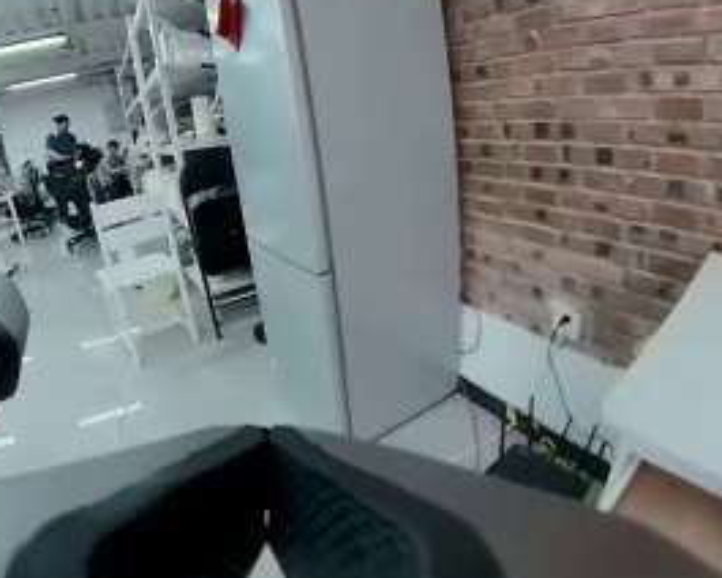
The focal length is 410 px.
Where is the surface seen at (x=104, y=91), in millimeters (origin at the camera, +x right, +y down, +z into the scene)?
(-3047, -2362, 3928)

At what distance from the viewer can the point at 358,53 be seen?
94.8 cm

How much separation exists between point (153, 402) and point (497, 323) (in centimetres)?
144.3

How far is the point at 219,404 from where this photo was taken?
5.435 ft

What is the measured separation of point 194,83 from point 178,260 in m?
1.058

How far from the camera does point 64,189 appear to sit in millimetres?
3606

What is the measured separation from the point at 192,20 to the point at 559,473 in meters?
2.631

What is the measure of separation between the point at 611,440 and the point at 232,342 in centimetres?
168.9

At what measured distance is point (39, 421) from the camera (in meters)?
1.507

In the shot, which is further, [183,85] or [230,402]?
[183,85]

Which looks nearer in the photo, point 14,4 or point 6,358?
point 6,358

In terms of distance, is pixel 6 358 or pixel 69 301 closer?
pixel 6 358

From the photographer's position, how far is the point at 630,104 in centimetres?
84.9

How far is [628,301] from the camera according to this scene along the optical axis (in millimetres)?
1039

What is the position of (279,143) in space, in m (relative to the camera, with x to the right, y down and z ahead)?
(-0.207, -0.381, 1.011)

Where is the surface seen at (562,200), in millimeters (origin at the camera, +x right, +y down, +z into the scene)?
(562, -227, 1098)

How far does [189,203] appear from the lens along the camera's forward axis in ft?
6.277

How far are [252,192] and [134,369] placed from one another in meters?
1.246

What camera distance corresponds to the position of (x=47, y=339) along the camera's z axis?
2162mm

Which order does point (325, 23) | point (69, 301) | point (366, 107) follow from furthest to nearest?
point (69, 301) → point (366, 107) → point (325, 23)

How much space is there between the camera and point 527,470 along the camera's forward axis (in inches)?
49.14

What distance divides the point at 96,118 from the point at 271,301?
14.211 ft

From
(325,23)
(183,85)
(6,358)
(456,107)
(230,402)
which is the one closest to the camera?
(6,358)
